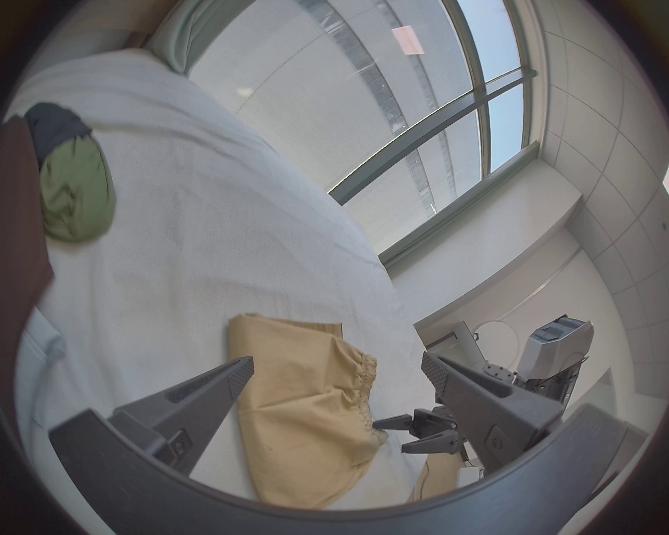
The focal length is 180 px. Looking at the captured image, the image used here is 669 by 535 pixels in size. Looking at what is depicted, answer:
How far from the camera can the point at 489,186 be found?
4.887 feet

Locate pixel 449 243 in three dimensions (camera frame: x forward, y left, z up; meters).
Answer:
(1.746, -1.250, 0.263)

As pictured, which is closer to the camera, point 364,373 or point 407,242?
point 364,373

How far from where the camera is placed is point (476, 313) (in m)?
1.91

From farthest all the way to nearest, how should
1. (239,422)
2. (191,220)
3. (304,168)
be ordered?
1. (304,168)
2. (191,220)
3. (239,422)

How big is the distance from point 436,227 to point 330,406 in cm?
201.3

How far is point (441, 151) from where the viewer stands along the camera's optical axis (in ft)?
4.23

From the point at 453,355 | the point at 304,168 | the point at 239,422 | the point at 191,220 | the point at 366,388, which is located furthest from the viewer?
the point at 453,355

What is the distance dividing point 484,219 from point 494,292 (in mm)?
985

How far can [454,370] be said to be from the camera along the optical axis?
6.5cm

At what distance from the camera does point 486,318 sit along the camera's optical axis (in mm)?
1834

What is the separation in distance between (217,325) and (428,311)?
1971mm

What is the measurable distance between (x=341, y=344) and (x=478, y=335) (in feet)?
8.41

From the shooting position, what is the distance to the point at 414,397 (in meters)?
0.47

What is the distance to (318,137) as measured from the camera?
3.426ft

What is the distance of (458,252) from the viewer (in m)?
1.68

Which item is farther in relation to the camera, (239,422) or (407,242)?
(407,242)

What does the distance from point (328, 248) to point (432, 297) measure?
5.266 ft

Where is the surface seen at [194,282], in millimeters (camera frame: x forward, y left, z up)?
(184, 169, -17)

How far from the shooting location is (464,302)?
1880mm

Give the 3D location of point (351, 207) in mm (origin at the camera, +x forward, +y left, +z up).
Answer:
(1533, -152, 527)

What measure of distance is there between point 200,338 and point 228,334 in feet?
0.11

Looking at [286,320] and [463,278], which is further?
[463,278]
